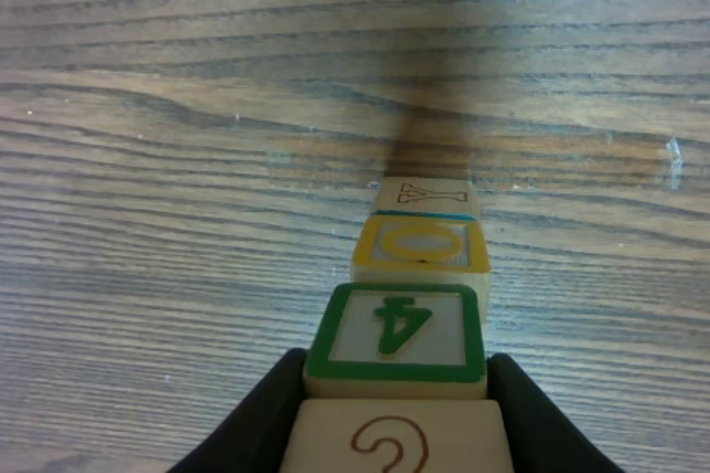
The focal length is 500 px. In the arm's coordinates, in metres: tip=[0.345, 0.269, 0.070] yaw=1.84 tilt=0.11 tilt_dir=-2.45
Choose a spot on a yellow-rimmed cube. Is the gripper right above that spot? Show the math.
Yellow-rimmed cube: pixel (416, 250)
Going straight down, the gripper lands at: (425, 227)
Gap right in the picture ≈ 0.000 m
Gap up in the picture ≈ 0.014 m (as if seen from straight overhead; perspective puts the point's pixel below the landing spot)
Picture right, in the arm's axes = (cos(yaw), sin(yaw)) = (cos(1.84), sin(1.84)) = (-0.266, 0.964)
Picture up, in the arm's axes = (-sin(yaw), cos(yaw)) = (-0.964, -0.266)
Move = gap right * picture right + gap up * picture up = 0.000 * (-0.266, 0.964) + 0.014 * (-0.964, -0.266) = (-0.013, -0.004) m
New position = tip + move = (0.345, 0.269) + (-0.013, -0.004) = (0.332, 0.265) m
Distance to move = sqrt((-0.013)^2 + (-0.004)^2) = 0.014 m
Lined up (within 0.02 m)? 0.014 < 0.02, so yes
